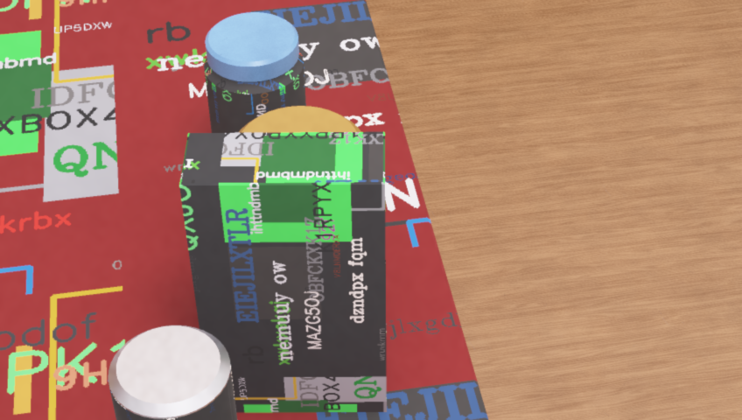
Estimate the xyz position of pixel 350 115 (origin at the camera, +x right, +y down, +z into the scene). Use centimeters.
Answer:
(-1.4, -6.5, 93.9)

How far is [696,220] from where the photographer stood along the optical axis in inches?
84.43

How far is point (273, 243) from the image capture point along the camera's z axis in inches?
25.95

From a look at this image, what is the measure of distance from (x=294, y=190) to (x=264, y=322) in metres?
0.091

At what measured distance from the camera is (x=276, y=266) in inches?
26.35

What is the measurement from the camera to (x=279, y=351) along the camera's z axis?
27.97 inches

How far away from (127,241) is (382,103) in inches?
8.26

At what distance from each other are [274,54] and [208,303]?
178mm

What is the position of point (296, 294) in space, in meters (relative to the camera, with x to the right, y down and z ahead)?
(-0.037, 0.042, 0.682)

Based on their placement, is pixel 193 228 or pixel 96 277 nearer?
pixel 193 228

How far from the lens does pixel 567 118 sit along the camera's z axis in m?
2.341

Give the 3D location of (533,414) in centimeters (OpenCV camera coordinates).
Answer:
(22.0, 27.8, 185.9)

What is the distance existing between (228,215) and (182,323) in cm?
16.6

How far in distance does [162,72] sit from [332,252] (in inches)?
14.25

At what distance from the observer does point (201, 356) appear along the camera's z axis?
1.954ft

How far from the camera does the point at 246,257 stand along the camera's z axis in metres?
0.665

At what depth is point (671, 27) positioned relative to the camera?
254.0 cm

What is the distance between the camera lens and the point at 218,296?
0.683 m

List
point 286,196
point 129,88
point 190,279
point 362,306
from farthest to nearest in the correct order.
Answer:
point 129,88
point 190,279
point 362,306
point 286,196

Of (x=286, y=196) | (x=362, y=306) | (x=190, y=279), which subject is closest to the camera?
(x=286, y=196)

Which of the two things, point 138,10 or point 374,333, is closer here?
point 374,333

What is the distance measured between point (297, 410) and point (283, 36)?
22.3 centimetres
